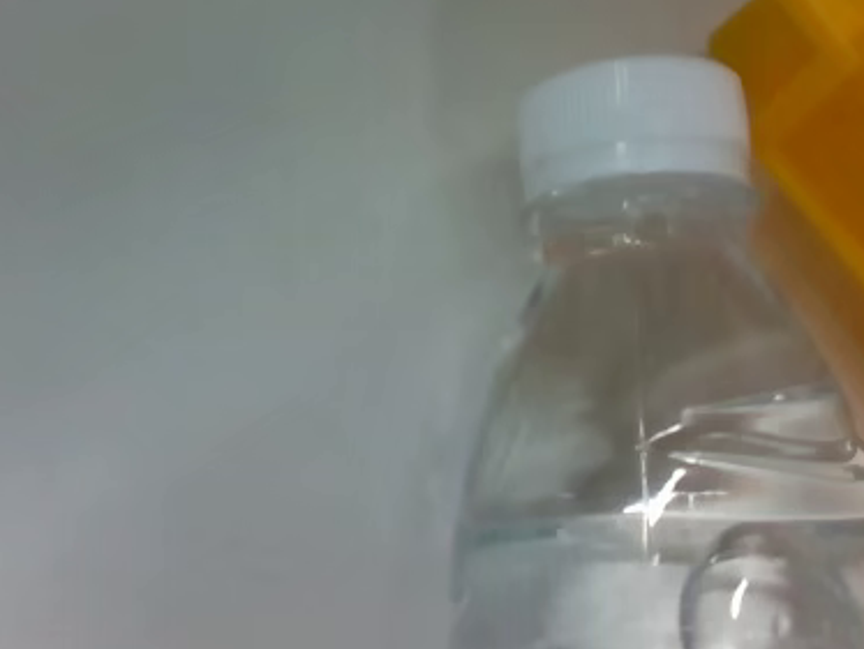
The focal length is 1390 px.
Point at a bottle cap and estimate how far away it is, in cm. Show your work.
Position in the image: (624, 116)
Opposite edges: (522, 134), (745, 114)
Size in the image = √((745 − 522)² + (134 − 114)²) = 224 px
Physical size ≈ 3.0 cm
Depth = focal length × physical size ÷ size in the image = 1390 × 3.0 ÷ 224 = 18.6 cm
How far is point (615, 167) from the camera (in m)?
0.184
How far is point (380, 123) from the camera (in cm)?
22.3
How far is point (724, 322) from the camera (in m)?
0.185
